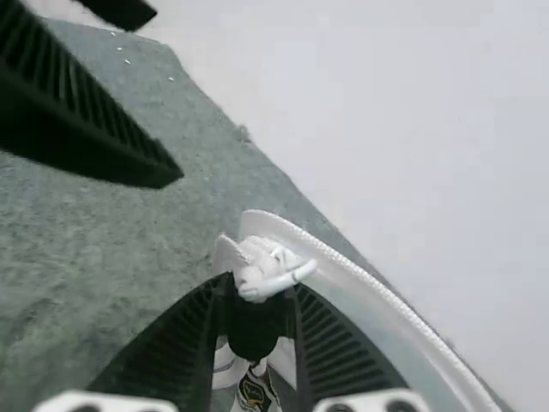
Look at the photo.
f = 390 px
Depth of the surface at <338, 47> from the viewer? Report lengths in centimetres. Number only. 48.7
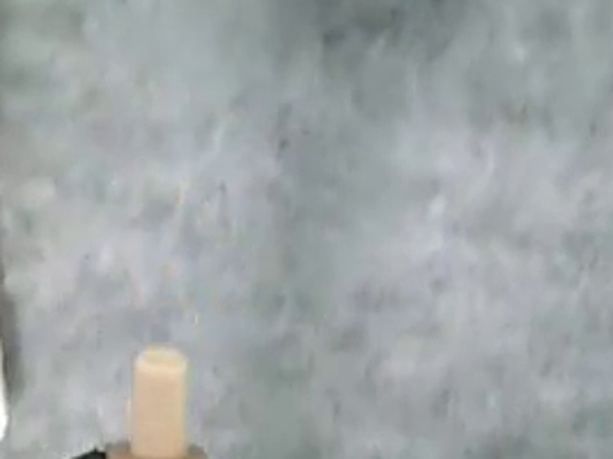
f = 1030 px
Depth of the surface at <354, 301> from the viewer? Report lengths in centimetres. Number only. 18.8
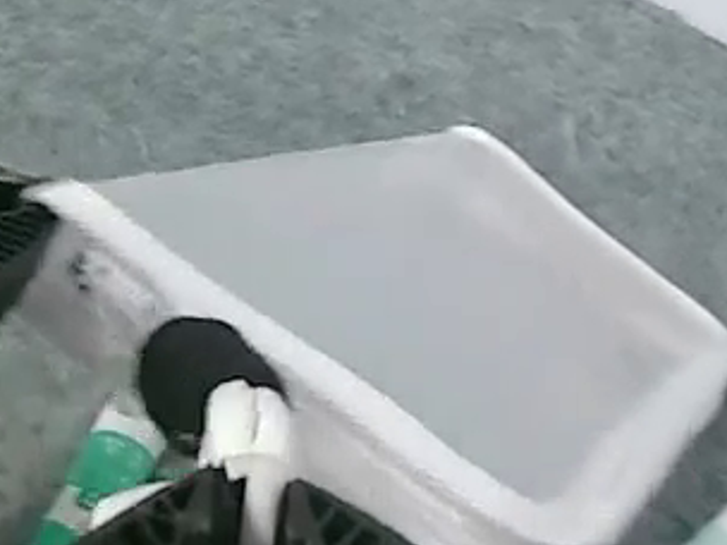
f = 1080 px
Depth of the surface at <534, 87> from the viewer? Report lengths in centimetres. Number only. 53.6
